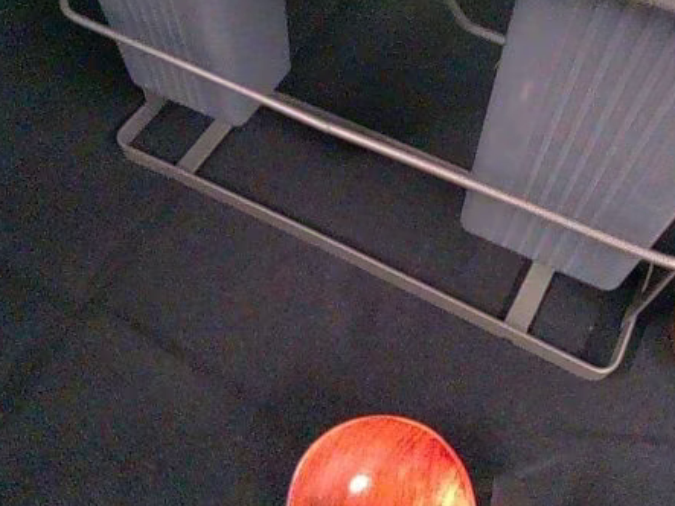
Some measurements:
Between the spot at pixel (229, 442) and the spot at pixel (427, 73), the one lying at greater depth is the spot at pixel (427, 73).
In camera coordinates, the spot at pixel (239, 92) has a depth of 21.5 cm.
The image puts the spot at pixel (572, 214) at a depth of 18.2 cm.
The spot at pixel (31, 198) sits 28.6 cm from the camera.
From where the picture was taken, the spot at pixel (183, 113) is about 30.2 cm away.
